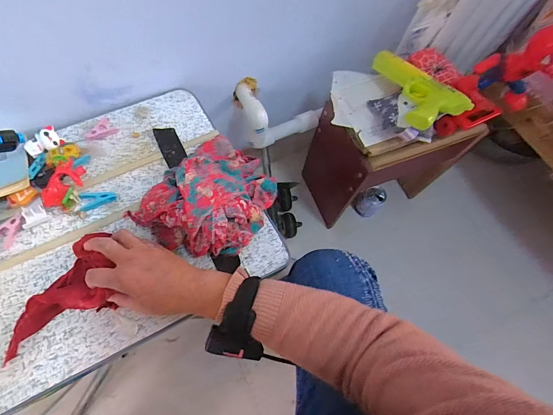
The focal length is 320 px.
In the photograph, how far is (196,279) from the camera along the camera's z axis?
0.378m

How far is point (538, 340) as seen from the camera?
1046mm

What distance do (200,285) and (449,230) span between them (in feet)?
3.175

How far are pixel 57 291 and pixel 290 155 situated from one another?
75.0cm

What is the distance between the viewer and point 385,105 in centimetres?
64.9

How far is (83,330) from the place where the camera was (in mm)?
397

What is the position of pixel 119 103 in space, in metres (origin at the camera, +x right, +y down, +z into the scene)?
(-0.285, -0.189, 0.552)

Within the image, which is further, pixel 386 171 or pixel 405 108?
pixel 386 171

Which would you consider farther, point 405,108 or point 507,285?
point 507,285

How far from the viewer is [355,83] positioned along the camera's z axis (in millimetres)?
707

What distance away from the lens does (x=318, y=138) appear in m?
0.859

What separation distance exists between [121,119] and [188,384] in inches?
25.36

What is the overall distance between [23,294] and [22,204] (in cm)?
13.0

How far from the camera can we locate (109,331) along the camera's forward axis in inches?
15.86

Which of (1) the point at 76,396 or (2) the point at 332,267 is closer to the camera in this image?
(2) the point at 332,267

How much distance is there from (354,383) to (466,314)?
3.461 ft

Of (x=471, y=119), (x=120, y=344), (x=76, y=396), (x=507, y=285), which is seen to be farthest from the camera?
(x=507, y=285)

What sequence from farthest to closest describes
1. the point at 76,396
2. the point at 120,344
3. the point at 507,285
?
the point at 507,285 → the point at 76,396 → the point at 120,344

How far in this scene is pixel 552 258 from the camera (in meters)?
0.991

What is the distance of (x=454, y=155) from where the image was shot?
78.2 centimetres

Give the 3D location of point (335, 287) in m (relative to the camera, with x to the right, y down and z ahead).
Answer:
(0.072, 0.101, 0.414)

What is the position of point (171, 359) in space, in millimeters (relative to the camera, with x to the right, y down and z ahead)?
(-270, 387, 789)

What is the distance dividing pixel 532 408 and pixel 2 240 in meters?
0.598
